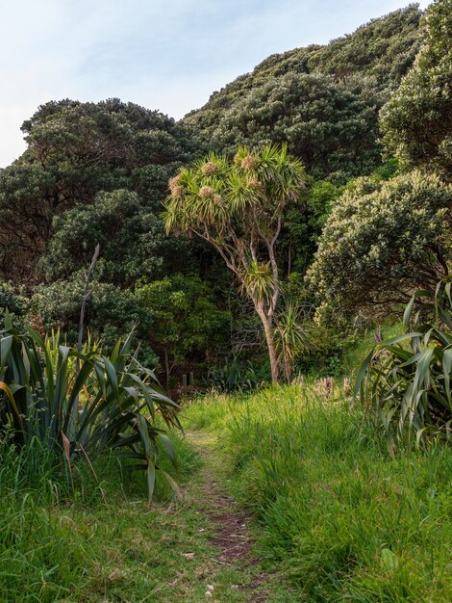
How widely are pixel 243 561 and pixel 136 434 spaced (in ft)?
3.95

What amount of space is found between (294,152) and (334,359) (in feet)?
27.4

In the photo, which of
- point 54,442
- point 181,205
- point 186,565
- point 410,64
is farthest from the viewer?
point 410,64

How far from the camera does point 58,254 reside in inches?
505

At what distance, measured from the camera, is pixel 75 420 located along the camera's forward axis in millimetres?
3176

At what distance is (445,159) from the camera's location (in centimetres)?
618

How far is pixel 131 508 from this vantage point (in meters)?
2.78

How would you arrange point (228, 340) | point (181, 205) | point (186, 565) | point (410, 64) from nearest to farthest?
point (186, 565)
point (181, 205)
point (228, 340)
point (410, 64)

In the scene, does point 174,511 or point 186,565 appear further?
point 174,511

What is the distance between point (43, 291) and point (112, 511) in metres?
9.77

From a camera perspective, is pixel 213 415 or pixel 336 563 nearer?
pixel 336 563

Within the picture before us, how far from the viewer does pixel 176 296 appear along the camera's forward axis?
39.5 ft

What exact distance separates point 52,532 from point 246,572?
101 centimetres

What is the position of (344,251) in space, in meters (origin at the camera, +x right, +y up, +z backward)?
(1.50, 0.63, -5.61)

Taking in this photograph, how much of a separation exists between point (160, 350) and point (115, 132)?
24.8 ft

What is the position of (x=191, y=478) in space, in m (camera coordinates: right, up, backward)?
(-0.32, -1.63, -4.09)

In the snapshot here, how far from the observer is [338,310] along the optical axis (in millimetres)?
6273

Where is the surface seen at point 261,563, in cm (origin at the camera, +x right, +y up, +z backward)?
(19, -139, -235)

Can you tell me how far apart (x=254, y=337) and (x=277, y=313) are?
1029 mm

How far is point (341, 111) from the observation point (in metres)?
16.3

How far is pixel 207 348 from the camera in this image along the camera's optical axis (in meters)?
13.5

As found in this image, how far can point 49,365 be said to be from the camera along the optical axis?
295cm
